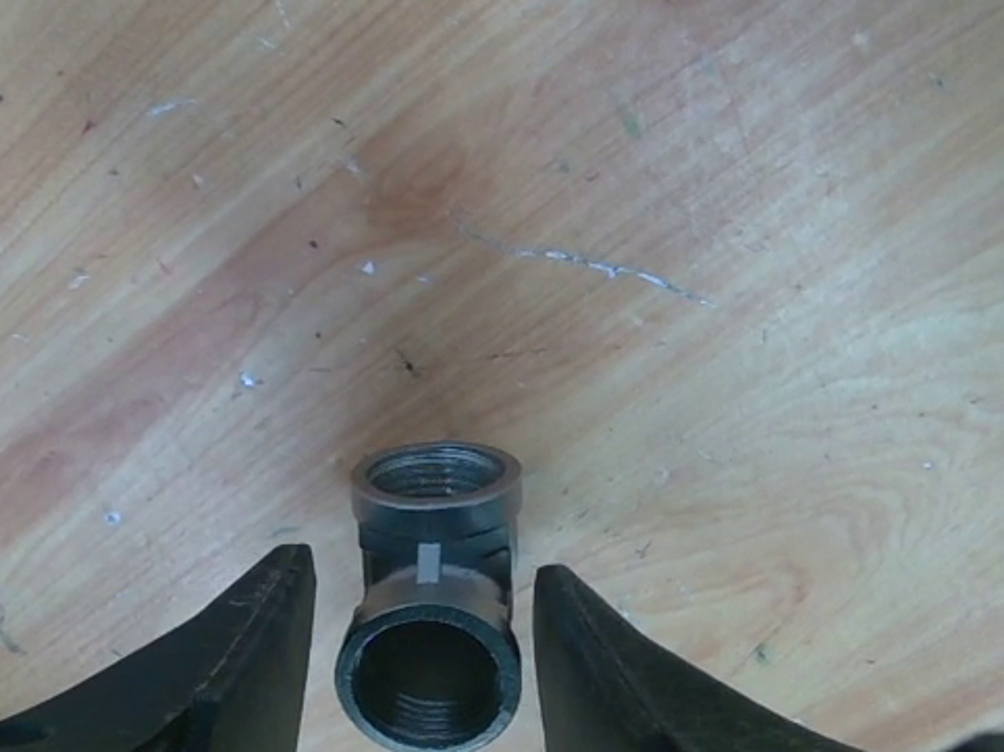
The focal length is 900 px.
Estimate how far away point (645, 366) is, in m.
0.151
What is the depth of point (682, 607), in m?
0.168
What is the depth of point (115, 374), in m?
0.159
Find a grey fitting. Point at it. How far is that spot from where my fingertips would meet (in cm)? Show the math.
Where the fingertips would meet: pixel (421, 573), depth ~ 14.9 cm
Grey fitting: pixel (431, 651), depth ~ 12.7 cm
Forward = object depth - fingertip depth = 12.7 - 14.9 = -2.2 cm
Right of the fingertips ~ 0.2 cm
Down from the fingertips ~ 0.8 cm
Straight-line distance = sqrt(forward**2 + right**2 + down**2) = sqrt((-2.2)**2 + 0.2**2 + 0.8**2) = 2.3 cm
